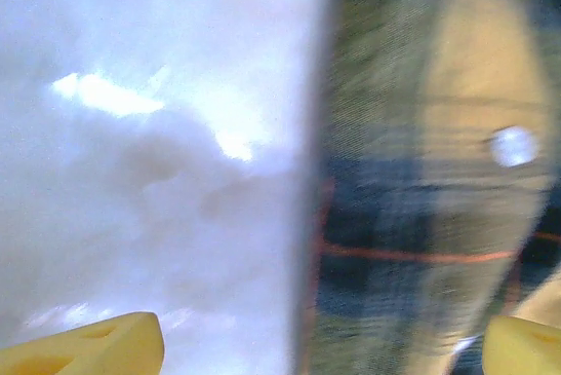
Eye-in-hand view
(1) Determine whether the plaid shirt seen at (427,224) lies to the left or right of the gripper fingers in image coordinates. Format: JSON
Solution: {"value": "right"}
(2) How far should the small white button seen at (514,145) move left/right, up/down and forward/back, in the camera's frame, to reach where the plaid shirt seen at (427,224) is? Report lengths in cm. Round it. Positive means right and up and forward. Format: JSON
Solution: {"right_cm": -3, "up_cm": -3, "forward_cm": 0}
